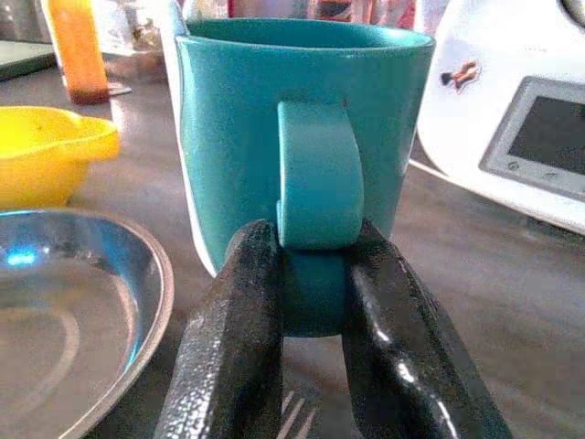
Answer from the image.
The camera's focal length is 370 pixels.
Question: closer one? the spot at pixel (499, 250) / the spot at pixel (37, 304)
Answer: The spot at pixel (37, 304).

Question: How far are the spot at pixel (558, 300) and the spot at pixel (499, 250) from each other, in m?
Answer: Approximately 0.045 meters.

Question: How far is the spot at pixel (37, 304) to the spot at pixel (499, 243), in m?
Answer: Approximately 0.267 meters.

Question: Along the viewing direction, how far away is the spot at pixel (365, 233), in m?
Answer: Approximately 0.080 meters.

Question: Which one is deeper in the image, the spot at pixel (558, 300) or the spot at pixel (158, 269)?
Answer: The spot at pixel (558, 300).

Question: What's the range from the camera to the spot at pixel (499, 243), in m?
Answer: Approximately 0.243 meters.

